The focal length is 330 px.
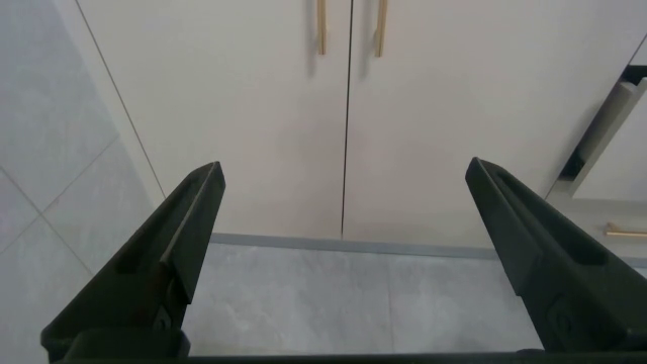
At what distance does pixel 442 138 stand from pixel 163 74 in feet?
1.596

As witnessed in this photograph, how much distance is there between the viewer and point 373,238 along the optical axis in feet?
2.536

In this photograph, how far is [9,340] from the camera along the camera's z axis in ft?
1.440

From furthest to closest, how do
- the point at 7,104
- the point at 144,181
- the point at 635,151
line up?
1. the point at 144,181
2. the point at 635,151
3. the point at 7,104

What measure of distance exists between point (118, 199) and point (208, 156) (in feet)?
0.642

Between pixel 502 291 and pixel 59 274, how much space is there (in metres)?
0.915

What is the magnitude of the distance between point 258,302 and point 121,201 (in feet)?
1.251

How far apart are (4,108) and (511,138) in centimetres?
75.4

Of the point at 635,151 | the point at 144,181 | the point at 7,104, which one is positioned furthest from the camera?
the point at 144,181

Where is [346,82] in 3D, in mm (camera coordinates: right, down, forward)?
(40, -170, 520)

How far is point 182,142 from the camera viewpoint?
626mm

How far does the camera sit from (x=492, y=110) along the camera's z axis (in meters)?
0.528

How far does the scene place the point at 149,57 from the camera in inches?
20.34

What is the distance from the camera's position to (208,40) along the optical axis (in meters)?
0.492

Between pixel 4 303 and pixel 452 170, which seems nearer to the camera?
pixel 4 303

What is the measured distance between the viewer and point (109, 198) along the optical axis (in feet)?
2.007

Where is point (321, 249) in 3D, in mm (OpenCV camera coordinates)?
(1, 165, 891)

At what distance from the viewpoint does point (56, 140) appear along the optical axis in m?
0.492

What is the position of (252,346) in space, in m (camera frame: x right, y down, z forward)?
(-0.154, 0.350, 0.721)

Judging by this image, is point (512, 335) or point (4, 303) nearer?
point (4, 303)

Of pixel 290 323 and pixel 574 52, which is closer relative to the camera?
pixel 574 52

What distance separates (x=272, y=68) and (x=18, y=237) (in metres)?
0.433

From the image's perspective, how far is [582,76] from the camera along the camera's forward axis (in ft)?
1.561
